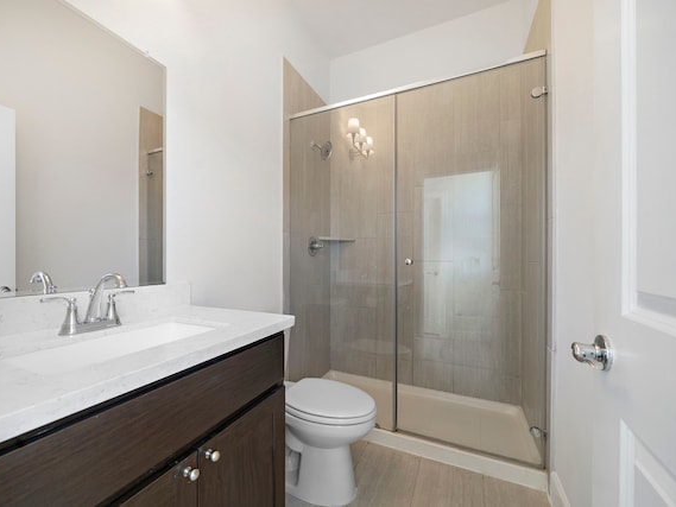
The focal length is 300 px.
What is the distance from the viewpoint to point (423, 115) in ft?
6.43

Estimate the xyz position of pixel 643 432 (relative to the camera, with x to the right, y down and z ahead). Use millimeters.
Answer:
(405, 239, 416)

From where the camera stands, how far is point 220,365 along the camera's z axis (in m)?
0.72

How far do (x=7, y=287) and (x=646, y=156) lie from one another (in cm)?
136

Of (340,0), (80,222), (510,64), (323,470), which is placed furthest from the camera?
(340,0)

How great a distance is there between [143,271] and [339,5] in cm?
205

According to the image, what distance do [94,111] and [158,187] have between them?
0.29m

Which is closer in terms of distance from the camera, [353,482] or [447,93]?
[353,482]

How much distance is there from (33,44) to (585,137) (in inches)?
67.9

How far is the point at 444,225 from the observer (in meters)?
2.00

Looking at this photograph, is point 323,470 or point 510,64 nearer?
point 323,470

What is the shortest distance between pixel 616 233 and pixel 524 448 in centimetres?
154

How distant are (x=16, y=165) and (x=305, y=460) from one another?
4.80ft

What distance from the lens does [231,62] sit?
4.87ft

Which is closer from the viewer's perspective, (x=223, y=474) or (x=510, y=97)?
(x=223, y=474)

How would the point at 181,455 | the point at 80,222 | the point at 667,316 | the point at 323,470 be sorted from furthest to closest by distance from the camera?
1. the point at 323,470
2. the point at 80,222
3. the point at 181,455
4. the point at 667,316

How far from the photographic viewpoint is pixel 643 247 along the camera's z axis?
0.43 metres

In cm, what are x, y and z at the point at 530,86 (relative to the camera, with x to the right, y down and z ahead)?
(98, -86, 159)

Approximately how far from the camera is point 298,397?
4.48ft

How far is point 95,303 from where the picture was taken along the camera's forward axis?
0.89 meters

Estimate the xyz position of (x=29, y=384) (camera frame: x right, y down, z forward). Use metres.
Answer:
(-0.49, 0.21, 0.47)

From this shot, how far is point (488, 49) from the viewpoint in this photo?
212 cm

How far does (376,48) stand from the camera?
8.02ft
